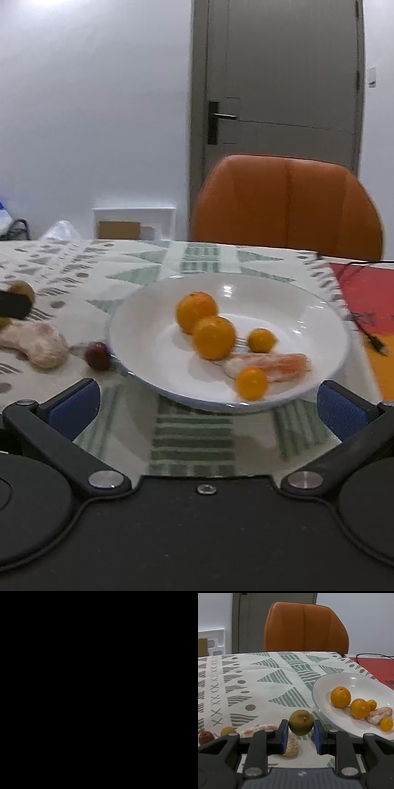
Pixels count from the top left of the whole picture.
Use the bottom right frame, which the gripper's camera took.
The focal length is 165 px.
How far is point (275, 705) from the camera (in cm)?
30.2
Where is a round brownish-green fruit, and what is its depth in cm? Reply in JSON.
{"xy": [301, 722], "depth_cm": 14.2}
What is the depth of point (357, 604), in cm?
114.2
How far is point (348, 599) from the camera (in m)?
1.211
